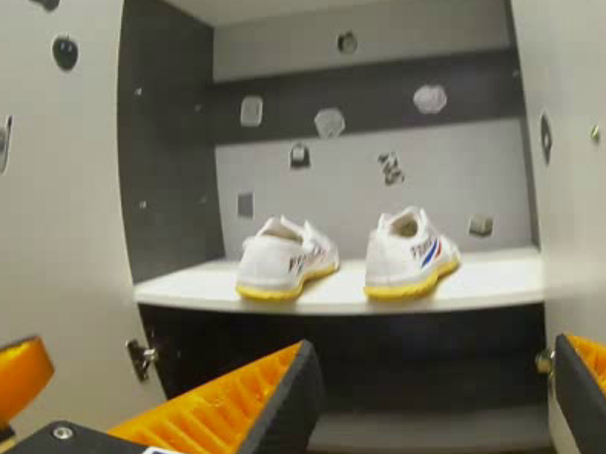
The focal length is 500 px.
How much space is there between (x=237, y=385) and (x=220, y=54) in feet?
2.620

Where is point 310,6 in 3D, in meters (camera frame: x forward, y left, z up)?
(0.735, 0.001, 0.406)

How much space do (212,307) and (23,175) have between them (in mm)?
261

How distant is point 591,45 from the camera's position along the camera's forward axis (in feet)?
0.612

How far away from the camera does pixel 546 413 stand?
491 millimetres

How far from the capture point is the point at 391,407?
1.938 ft

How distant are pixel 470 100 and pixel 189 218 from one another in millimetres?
489

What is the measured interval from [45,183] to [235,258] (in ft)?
1.429

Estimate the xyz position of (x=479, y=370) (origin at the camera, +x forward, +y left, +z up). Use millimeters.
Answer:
(653, -235, -246)

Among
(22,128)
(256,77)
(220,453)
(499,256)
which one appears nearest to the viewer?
(220,453)

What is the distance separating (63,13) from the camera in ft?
1.480

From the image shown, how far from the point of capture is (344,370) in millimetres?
729

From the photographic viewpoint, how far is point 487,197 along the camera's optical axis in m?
0.720

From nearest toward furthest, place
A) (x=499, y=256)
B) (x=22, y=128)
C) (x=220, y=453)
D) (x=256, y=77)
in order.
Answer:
(x=220, y=453)
(x=22, y=128)
(x=499, y=256)
(x=256, y=77)

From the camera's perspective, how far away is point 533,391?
0.551 metres

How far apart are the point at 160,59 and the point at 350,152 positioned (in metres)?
0.342

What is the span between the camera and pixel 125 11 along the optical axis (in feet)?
1.857

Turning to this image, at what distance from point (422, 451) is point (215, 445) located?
451 millimetres

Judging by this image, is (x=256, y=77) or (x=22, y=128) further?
(x=256, y=77)

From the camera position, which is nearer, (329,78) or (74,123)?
(74,123)

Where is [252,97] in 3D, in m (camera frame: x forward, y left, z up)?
(0.814, 0.092, 0.245)

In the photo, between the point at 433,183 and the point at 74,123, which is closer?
the point at 74,123

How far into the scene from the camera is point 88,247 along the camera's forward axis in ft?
1.716
